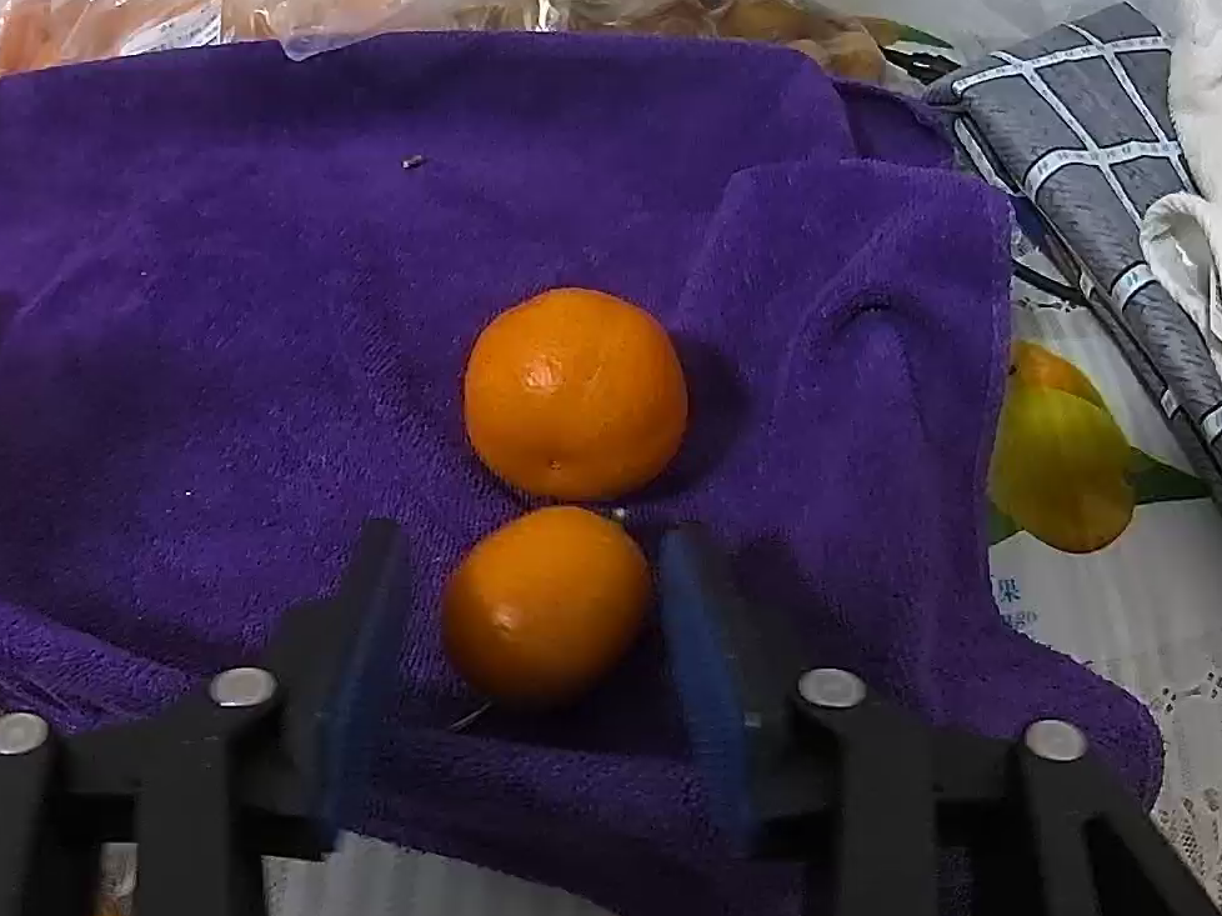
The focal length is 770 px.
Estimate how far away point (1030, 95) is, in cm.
19.5
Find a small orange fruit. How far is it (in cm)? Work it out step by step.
Pixel: (572, 383)
Edge pixels: (464, 394), (687, 394)
Span in pixels = 687 - 464 = 223 px
Real span ~ 4.1 cm
Distance = focal length * real span / span in pixels = 770 * 4.1 / 223 = 14.2 cm
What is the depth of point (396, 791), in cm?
9.5
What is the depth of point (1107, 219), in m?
0.164
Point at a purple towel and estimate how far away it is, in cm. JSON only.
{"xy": [233, 270], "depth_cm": 21.2}
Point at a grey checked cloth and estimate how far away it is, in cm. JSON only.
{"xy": [1058, 118], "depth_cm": 18.7}
